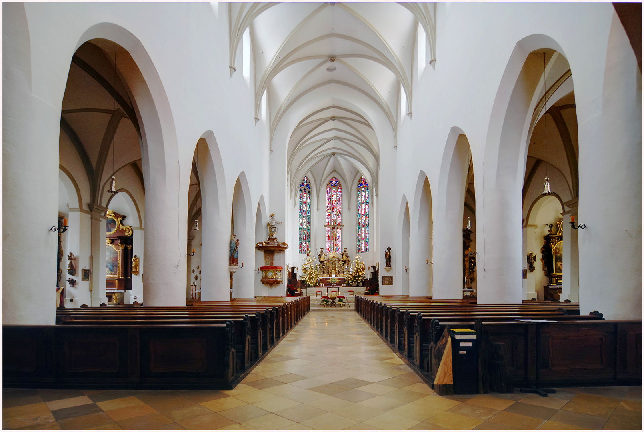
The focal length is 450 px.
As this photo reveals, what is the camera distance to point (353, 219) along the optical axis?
3666 cm

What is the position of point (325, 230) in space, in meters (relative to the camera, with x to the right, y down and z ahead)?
(0.25, 1.20, 36.84)

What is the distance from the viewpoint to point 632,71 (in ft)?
16.3

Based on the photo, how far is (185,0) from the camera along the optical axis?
6.64m

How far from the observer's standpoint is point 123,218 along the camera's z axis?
21188 mm

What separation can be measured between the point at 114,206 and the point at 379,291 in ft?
43.9

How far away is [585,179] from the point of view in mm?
5516

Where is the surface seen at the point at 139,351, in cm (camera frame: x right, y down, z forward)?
(-186, 138, 457)

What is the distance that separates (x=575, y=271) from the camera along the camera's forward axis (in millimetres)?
15906

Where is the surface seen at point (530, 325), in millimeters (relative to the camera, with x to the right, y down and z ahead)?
(2124, 1110, 4562)

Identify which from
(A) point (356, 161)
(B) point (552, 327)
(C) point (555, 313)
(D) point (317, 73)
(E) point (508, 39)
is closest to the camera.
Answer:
(B) point (552, 327)

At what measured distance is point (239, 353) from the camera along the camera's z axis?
18.4 feet

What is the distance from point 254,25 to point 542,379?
1409cm

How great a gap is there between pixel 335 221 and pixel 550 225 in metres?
18.4

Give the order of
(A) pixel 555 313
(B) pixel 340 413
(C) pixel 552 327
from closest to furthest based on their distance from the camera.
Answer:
(B) pixel 340 413 → (C) pixel 552 327 → (A) pixel 555 313

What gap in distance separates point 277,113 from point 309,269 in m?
12.4

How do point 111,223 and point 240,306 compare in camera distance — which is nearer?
point 240,306

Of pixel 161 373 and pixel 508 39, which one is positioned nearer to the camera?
pixel 161 373

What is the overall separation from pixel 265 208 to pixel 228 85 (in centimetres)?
894

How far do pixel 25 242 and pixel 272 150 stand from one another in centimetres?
1831

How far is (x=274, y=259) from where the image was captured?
20.9 m

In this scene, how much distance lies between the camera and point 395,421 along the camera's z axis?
12.0 feet
